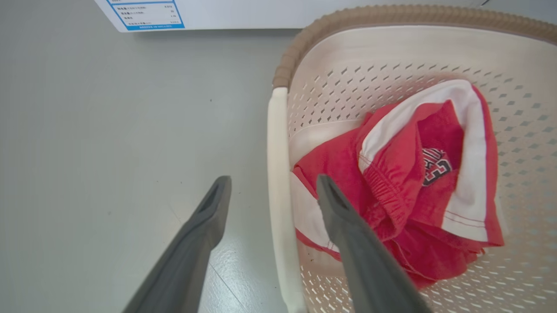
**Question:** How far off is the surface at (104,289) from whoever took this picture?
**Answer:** about 23.8 cm

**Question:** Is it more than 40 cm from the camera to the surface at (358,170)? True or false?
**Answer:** false

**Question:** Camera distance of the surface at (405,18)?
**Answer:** about 15.2 cm

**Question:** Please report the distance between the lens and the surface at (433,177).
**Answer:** about 17.9 cm

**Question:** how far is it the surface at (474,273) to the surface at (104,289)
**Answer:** about 39.8 cm

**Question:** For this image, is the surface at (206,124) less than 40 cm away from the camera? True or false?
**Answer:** true

